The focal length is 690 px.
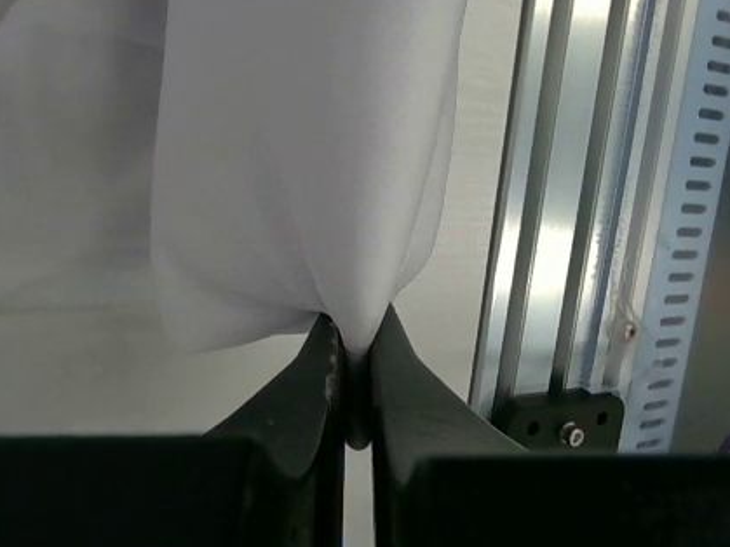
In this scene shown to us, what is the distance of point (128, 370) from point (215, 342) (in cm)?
6.5

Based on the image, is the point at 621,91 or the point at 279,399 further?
the point at 621,91

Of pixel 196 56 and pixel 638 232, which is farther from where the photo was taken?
pixel 638 232

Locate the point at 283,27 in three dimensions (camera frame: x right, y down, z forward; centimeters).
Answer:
(-1.6, -4.7, 12.8)

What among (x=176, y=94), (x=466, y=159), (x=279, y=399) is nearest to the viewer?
(x=279, y=399)

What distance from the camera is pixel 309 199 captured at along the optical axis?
0.13 m

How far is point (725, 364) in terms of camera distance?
363 millimetres

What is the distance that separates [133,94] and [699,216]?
26.2 centimetres

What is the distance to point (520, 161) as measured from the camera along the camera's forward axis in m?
0.27

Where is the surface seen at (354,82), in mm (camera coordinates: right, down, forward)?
(-2, -33, 116)

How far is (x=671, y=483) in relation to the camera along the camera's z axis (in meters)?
0.03

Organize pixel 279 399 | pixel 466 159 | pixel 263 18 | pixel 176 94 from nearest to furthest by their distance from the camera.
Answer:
pixel 279 399 → pixel 263 18 → pixel 176 94 → pixel 466 159

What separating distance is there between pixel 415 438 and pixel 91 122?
0.523 feet

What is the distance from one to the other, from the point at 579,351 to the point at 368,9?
23.4 centimetres

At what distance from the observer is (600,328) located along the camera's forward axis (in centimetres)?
31.1

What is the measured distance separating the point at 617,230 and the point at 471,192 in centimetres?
8.0

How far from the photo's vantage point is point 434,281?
0.27 meters

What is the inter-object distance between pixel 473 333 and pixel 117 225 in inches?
5.80

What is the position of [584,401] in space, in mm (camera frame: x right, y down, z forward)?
(97, 56, 304)

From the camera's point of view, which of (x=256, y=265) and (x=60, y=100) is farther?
(x=60, y=100)

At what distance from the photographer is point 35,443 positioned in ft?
0.12

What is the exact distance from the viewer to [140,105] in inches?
7.99

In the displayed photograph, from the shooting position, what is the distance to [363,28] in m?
0.11
